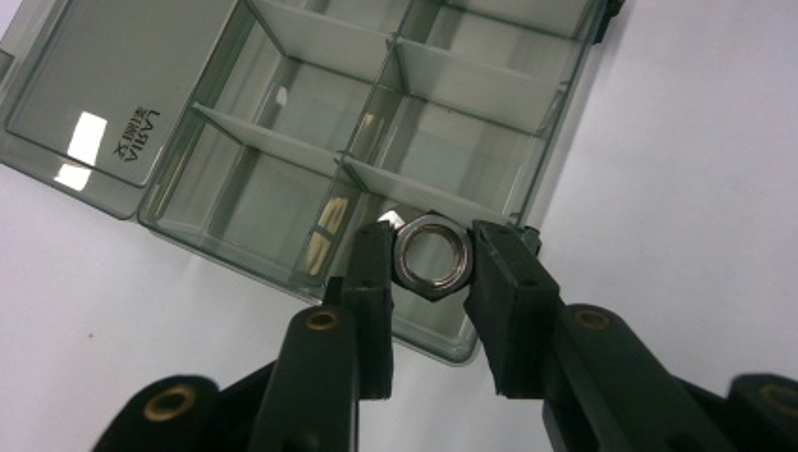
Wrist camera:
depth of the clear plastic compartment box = 164 mm.
